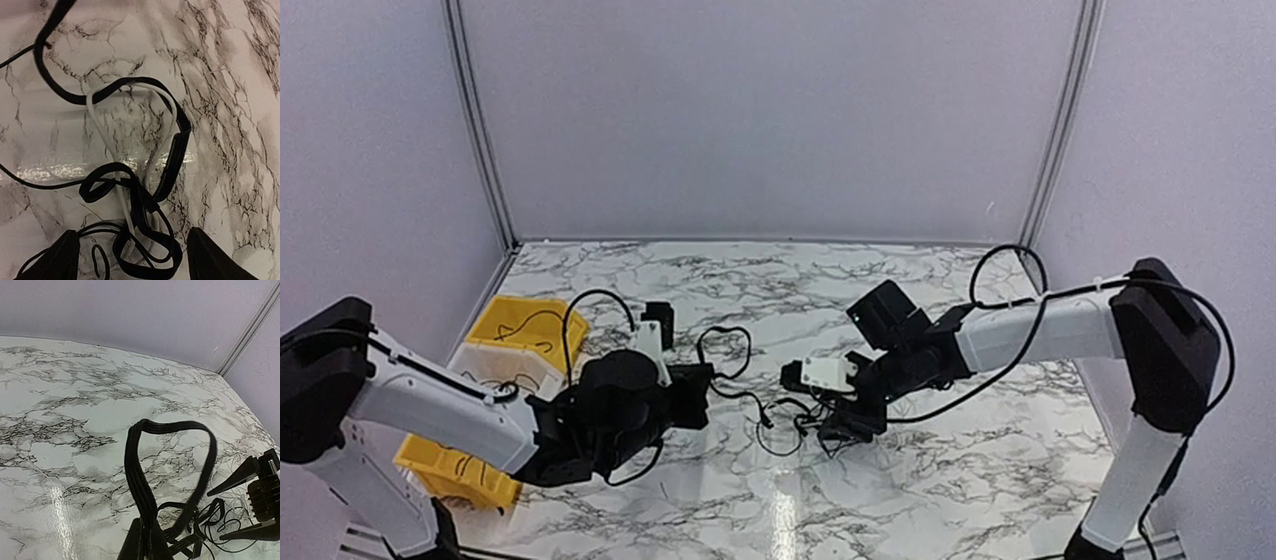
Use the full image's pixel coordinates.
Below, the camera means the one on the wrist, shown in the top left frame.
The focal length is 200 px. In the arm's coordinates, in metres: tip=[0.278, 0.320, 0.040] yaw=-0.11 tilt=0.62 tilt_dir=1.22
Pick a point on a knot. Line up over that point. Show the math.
Knot: pixel (142, 227)
Where the gripper would land: (126, 225)
Gap right in the image ~ 0.010 m
Gap up in the image ~ -0.001 m
Image right, in the arm's axes = (cos(yaw), sin(yaw)) = (cos(-0.11), sin(-0.11)) = (0.994, -0.110)
Image up, in the arm's axes = (-sin(yaw), cos(yaw)) = (0.110, 0.994)
Move = gap right * image right + gap up * image up = 0.010 * (0.994, -0.110) + (-0.001) * (0.110, 0.994) = (0.010, -0.002) m
Goal = tip + move = (0.278, 0.320) + (0.010, -0.002) = (0.288, 0.318) m
Distance to move = sqrt(0.010**2 + (-0.002)**2) = 0.010 m
Lined up before moving (within 0.02 m)? 0.010 < 0.02, so yes
